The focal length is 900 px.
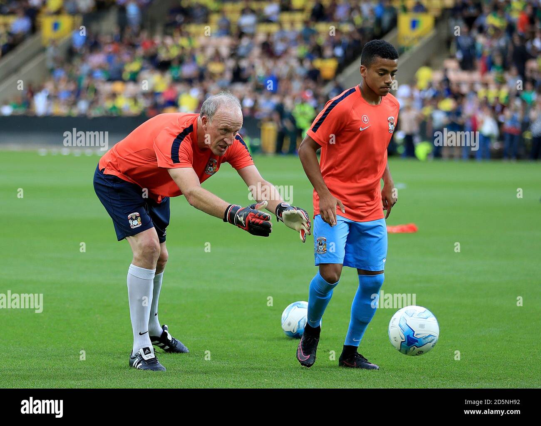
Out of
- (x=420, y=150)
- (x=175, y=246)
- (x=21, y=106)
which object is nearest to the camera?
(x=175, y=246)

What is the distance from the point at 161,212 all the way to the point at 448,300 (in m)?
3.53

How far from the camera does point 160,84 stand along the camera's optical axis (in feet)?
128

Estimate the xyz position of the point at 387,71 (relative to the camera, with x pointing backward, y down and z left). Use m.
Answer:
(-6.31, -0.99, -0.82)

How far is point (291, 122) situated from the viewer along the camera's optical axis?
3409 cm

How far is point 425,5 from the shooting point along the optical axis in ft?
128

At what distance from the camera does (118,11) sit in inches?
1757

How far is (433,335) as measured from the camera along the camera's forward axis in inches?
259

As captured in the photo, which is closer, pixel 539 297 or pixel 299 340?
pixel 299 340

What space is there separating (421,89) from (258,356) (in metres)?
29.6

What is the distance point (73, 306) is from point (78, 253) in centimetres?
329

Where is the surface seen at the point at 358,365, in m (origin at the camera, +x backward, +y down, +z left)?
(-6.43, 1.09, -0.63)

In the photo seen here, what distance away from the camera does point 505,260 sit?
11602 mm

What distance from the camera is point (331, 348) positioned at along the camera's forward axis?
7.13m

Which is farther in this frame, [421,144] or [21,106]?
[21,106]

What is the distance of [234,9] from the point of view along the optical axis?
141 feet

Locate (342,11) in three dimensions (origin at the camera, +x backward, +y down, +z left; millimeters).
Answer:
(-39312, -8824, -3166)

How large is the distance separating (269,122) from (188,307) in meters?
26.6

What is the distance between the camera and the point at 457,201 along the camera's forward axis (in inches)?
753

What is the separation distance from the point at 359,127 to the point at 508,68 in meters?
29.2

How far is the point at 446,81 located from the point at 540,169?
24.7 ft
